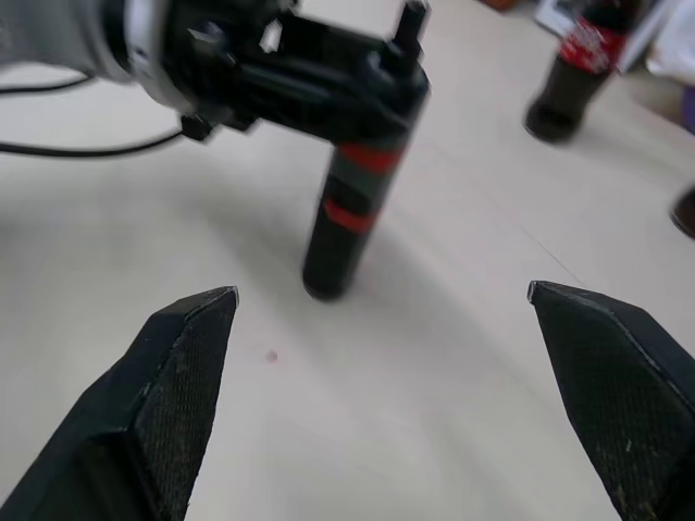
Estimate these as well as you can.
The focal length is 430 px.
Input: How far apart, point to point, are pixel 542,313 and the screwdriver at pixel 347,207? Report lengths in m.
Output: 0.132 meters
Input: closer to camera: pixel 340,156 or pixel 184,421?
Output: pixel 184,421
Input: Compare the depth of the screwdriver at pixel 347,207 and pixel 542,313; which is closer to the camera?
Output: pixel 542,313
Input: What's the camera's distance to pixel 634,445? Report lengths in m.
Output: 0.067 meters
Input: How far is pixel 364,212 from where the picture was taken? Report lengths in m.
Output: 0.219 meters
